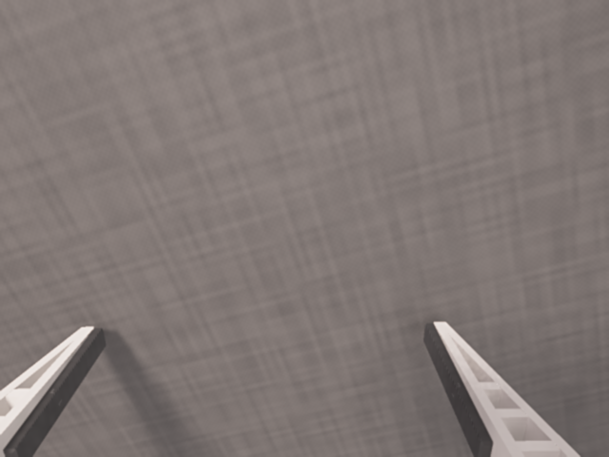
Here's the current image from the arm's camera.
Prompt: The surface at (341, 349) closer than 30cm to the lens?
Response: yes

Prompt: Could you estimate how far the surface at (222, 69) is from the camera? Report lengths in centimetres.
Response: 9.4

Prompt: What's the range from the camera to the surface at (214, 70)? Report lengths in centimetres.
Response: 9.4

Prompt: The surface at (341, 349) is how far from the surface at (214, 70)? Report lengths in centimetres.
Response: 8.0

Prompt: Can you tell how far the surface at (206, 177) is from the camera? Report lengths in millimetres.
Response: 103

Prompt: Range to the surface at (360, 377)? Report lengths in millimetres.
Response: 126

